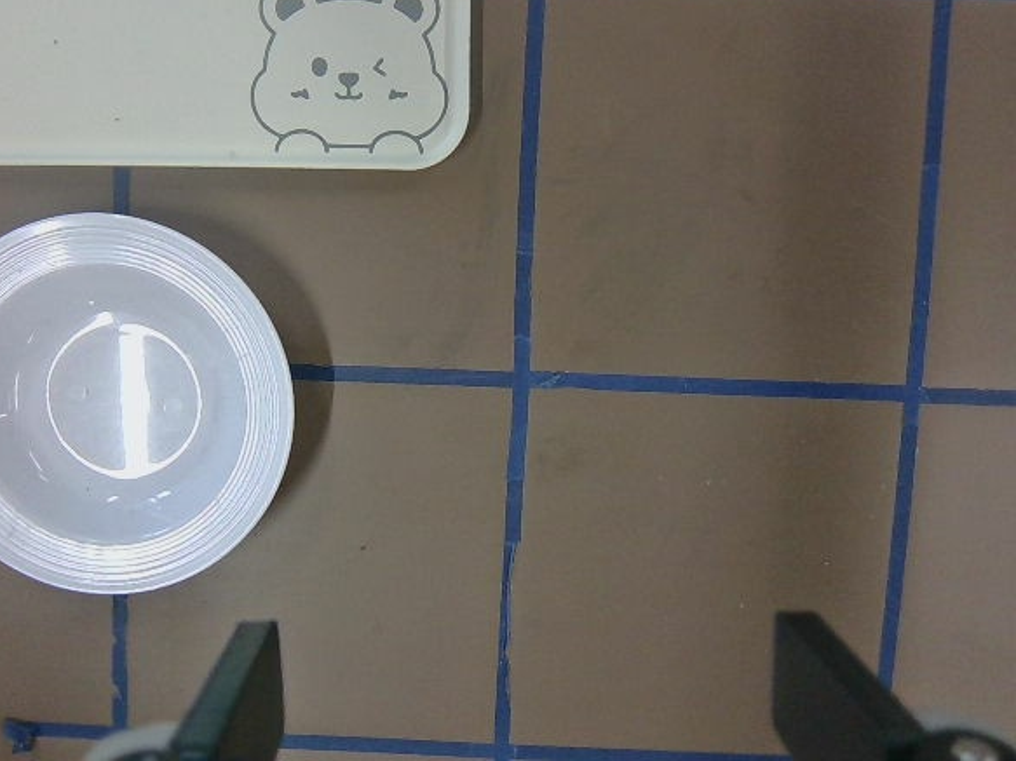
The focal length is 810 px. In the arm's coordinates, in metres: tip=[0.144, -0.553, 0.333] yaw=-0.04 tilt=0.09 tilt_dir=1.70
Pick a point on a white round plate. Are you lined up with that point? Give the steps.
White round plate: pixel (103, 382)
Where the gripper would land: (492, 423)
Error right in the picture: about -0.234 m
Error up in the picture: about 0.032 m
Picture right, in the arm's axes = (cos(yaw), sin(yaw)) = (cos(-0.04), sin(-0.04)) = (0.999, -0.040)
Picture up, in the arm's axes = (-sin(yaw), cos(yaw)) = (0.040, 0.999)
Move = error right * picture right + error up * picture up = -0.234 * (0.999, -0.040) + 0.032 * (0.040, 0.999) = (-0.232, 0.041) m
New position = tip + move = (0.144, -0.553) + (-0.232, 0.041) = (-0.088, -0.512) m
Distance to move = sqrt((-0.232)^2 + 0.041^2) = 0.236 m
Lined up (within 0.02 m)? 0.236 >= 0.02, so no
